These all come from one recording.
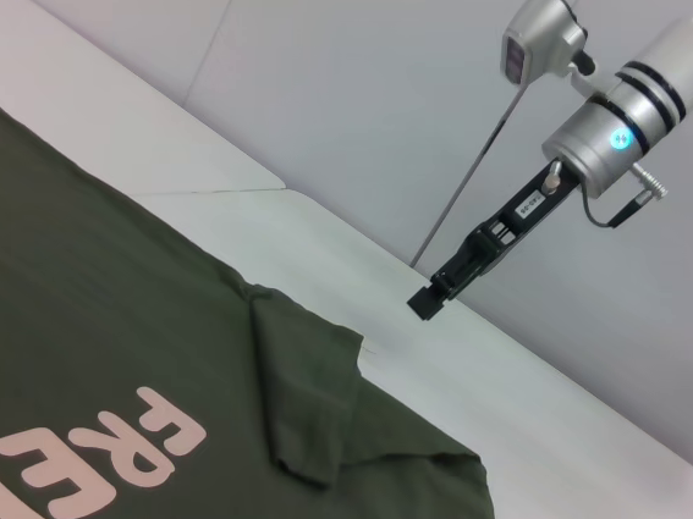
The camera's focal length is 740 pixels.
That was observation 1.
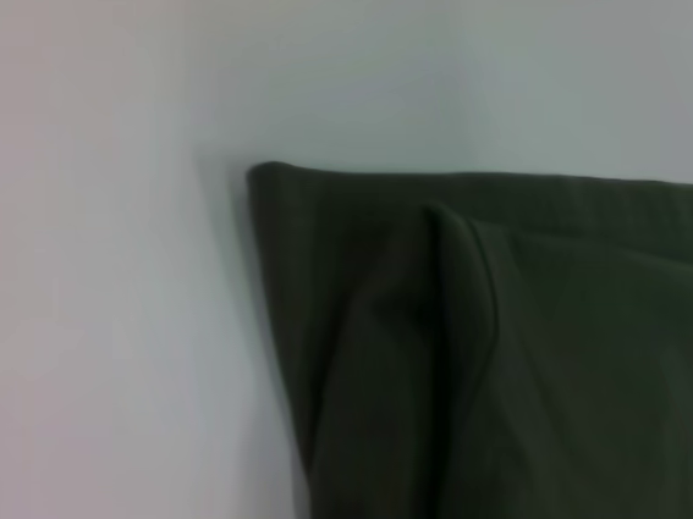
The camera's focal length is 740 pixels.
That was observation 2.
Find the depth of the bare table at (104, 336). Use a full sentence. Looking through the camera, the bare table at (104, 336) is about 6.9 in away.
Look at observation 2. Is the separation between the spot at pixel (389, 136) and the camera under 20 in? yes
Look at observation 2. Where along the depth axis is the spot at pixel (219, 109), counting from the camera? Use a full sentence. The distance from the camera to the spot at pixel (219, 109) is 8.5 in.
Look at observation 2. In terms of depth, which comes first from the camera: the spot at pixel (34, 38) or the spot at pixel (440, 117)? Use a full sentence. From the camera's viewpoint, the closer of the spot at pixel (34, 38) and the spot at pixel (440, 117) is the spot at pixel (34, 38).
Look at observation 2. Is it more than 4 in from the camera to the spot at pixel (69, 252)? yes
